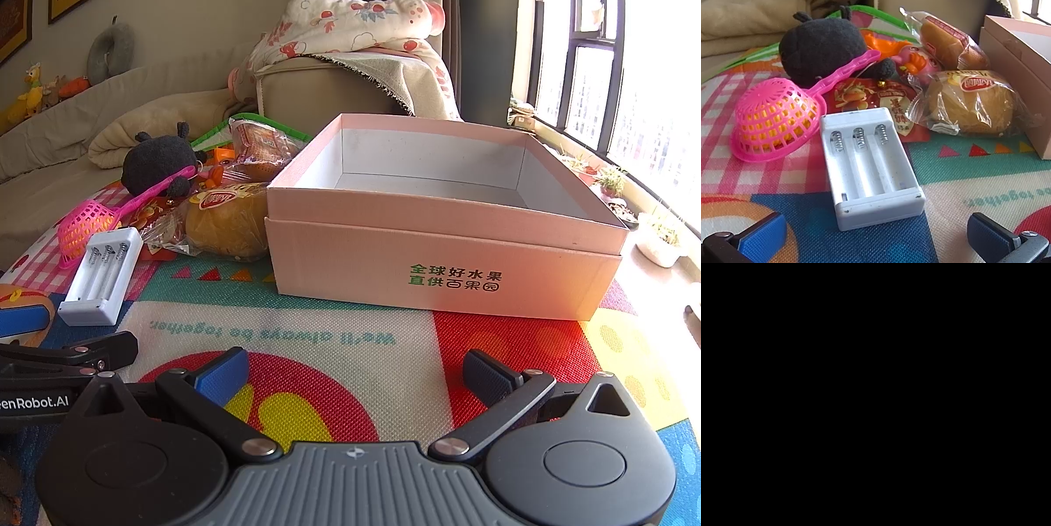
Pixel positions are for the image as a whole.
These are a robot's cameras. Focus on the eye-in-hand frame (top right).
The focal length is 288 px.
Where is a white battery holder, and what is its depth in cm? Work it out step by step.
Location: (869, 166)
Endpoints: (827, 174), (907, 158)
Size in pixels = √((907 - 827)² + (174 - 158)²) = 82 px
Physical size ≈ 4.9 cm
Distance = focal length × physical size / size in pixels = 288 × 4.9 / 82 = 17.2 cm
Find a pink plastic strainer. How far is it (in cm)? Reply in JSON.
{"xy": [776, 118], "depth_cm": 18.8}
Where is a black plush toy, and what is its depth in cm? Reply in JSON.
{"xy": [823, 46], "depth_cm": 25.2}
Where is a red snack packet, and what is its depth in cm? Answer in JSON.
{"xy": [873, 97], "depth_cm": 23.5}
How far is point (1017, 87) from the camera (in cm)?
24.0
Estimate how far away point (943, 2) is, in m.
0.407
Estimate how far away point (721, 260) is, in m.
0.072
